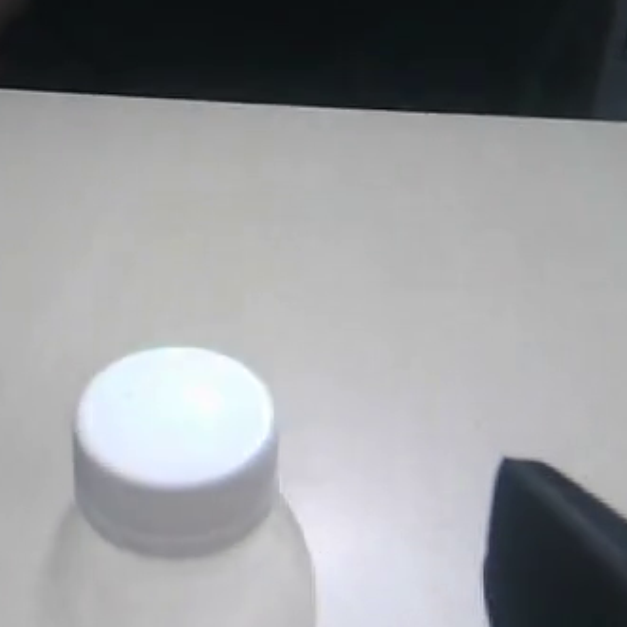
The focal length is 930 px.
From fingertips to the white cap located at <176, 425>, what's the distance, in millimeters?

about 51 millimeters

